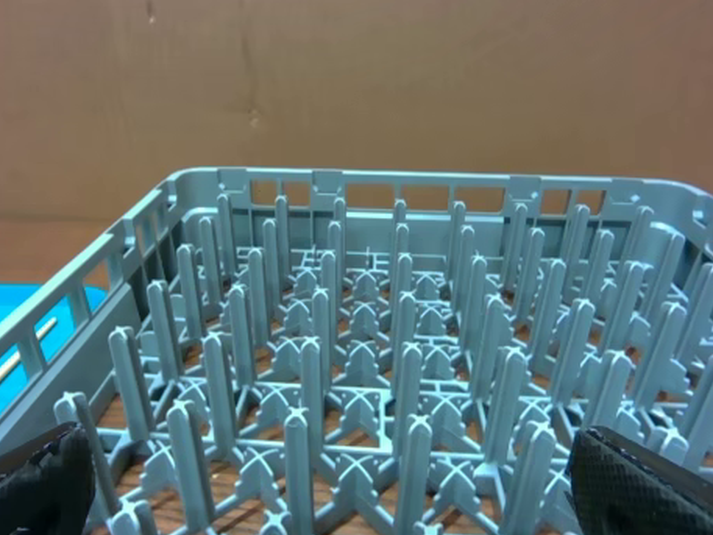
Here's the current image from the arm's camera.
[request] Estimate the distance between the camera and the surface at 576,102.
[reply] Roughly 54.7cm.
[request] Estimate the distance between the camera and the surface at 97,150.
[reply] Roughly 58.7cm.
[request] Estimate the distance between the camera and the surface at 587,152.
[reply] Roughly 57.0cm.
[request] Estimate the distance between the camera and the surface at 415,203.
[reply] Roughly 51.9cm.
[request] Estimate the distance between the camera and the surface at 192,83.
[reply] Roughly 54.9cm.
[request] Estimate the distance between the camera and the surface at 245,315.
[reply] Roughly 34.1cm.
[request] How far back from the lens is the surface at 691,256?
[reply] Roughly 45.0cm.
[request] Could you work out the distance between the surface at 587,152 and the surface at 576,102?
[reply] Roughly 5.7cm.
